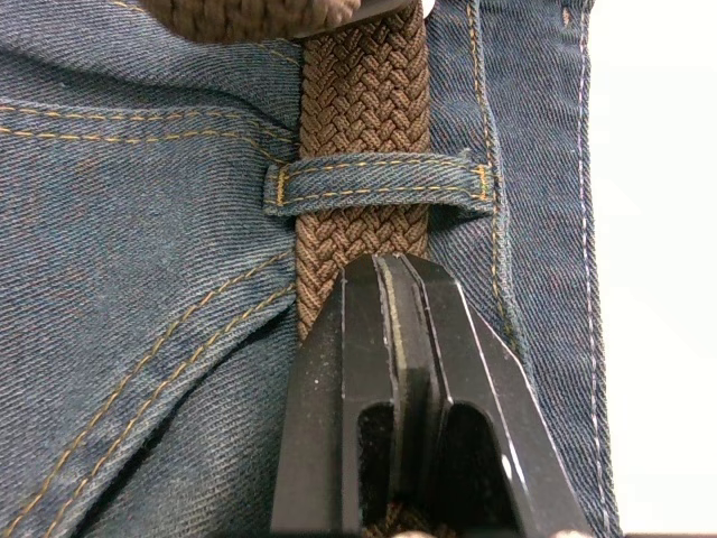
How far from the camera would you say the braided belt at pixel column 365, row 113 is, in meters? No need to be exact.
0.10

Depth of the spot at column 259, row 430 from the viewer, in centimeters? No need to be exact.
8

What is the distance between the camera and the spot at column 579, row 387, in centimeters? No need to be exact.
9

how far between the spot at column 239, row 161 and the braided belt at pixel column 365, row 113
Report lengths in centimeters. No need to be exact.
3

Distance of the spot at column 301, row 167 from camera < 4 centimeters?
no

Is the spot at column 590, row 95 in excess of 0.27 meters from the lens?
no

